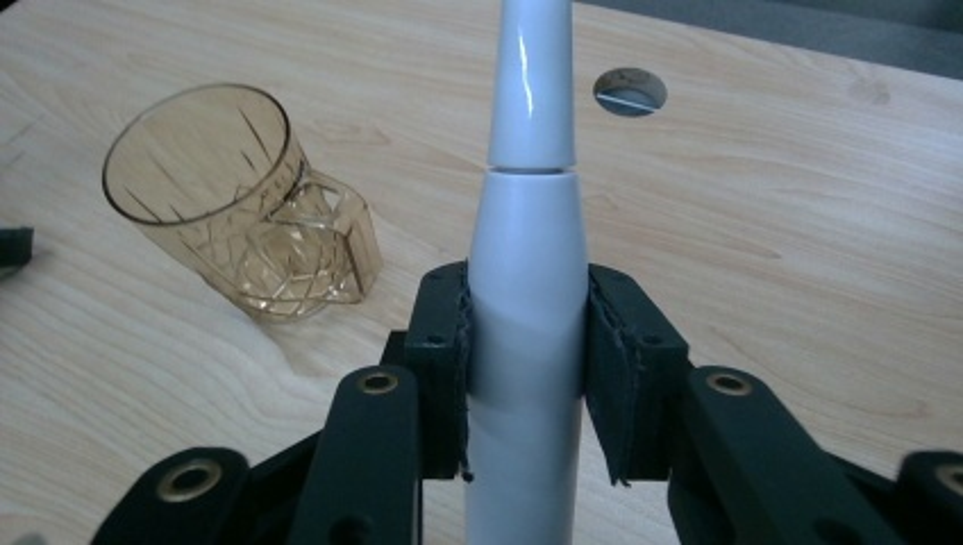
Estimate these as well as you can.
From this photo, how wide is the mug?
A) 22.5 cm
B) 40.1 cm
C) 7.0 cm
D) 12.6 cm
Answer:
C
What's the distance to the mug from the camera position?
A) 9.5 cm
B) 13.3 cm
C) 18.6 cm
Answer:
C
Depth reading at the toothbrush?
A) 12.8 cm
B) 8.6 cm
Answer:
B
